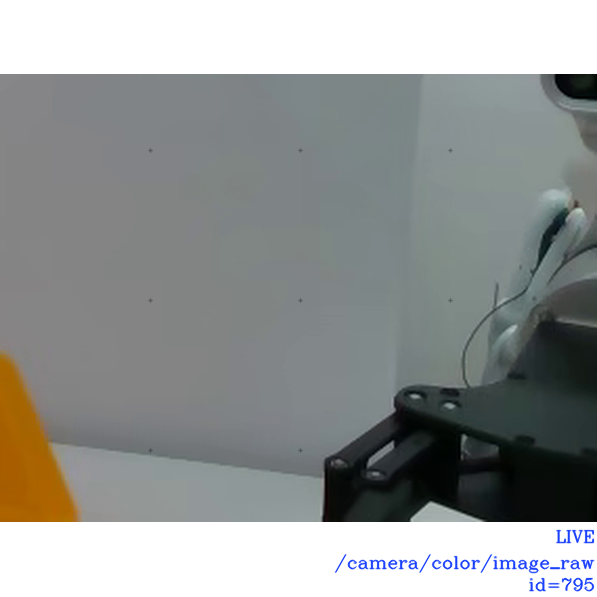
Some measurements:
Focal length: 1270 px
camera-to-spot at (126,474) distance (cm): 75.7
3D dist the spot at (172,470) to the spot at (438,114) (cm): 165.4
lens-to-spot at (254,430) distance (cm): 81.8
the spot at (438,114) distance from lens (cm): 233.2
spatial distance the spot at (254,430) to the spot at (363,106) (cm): 21.6
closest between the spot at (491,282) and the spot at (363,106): spot at (363,106)
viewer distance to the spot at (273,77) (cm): 78.8
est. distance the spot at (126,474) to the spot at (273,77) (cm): 26.0
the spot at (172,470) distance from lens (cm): 77.1
